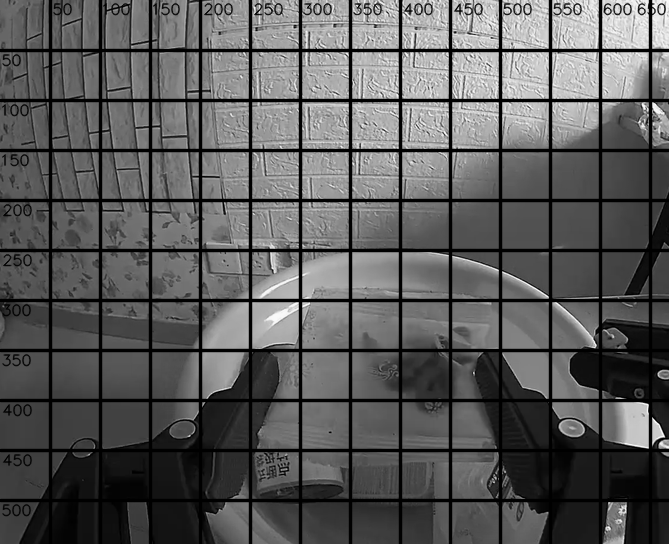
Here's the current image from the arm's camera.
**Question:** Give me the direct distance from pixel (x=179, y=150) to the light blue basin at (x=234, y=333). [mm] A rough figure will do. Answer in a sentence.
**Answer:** They're about 640 mm apart.

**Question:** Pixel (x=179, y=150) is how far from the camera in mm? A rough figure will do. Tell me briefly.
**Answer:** 719 mm from the camera.

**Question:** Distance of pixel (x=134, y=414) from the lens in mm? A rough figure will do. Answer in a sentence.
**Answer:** It's 872 mm away.

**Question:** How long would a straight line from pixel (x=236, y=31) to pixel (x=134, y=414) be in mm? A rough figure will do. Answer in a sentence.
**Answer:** I get 978 mm.

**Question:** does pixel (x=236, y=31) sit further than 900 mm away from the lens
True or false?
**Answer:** false

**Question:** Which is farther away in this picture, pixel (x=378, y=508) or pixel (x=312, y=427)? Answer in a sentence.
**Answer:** The more distant is pixel (x=378, y=508).

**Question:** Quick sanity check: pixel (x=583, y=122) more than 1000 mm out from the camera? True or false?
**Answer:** false

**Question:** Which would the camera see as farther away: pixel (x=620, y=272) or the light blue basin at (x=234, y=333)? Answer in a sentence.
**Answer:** Pixel (x=620, y=272) is farther.

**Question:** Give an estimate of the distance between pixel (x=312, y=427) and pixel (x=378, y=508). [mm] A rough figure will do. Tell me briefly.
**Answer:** roughly 138 mm

